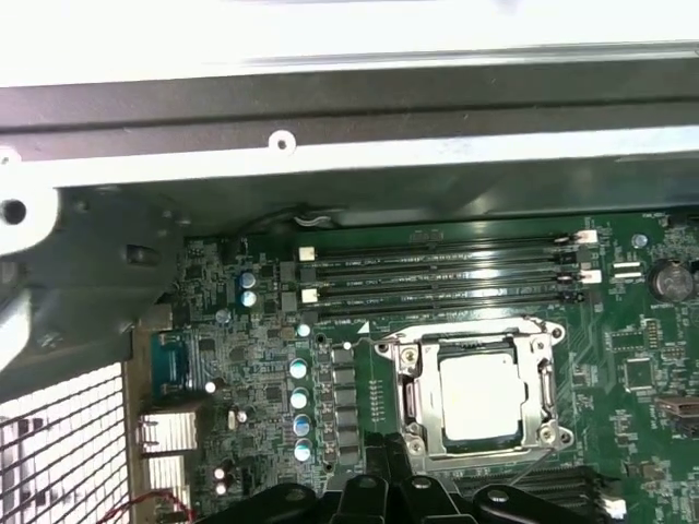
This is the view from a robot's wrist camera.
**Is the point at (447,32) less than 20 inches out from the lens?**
yes

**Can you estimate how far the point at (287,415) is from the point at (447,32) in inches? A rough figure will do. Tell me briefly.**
The distance separating the point at (447,32) and the point at (287,415) is roughly 9 inches.

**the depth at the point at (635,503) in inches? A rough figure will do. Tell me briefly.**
The estimated depth of the point at (635,503) from the camera is 9 inches.

